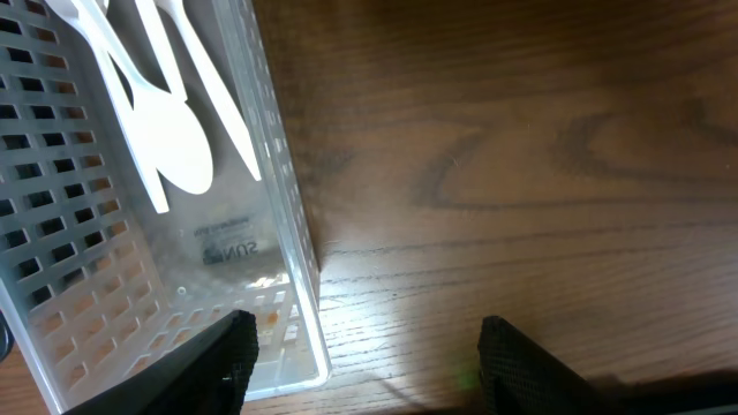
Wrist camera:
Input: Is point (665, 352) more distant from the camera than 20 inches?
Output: No.
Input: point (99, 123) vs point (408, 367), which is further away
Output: Point (408, 367).
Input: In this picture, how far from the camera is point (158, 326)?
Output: 9.1 inches.
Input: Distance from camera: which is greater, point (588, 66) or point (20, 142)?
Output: Point (588, 66).
